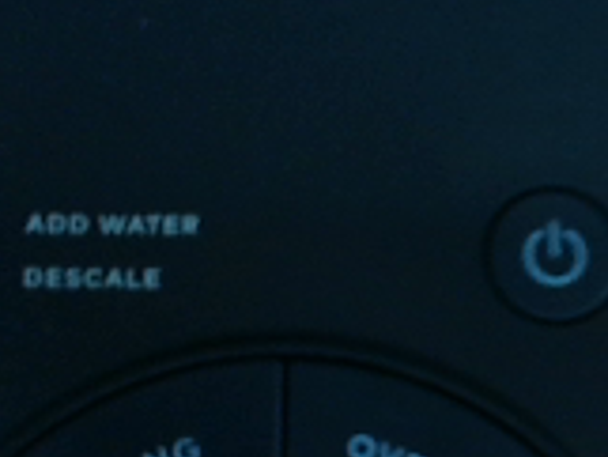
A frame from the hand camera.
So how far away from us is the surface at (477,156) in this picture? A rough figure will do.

Depth: 10 centimeters.

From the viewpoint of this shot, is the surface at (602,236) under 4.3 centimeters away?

Nope

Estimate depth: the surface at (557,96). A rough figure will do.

About 10 centimeters.

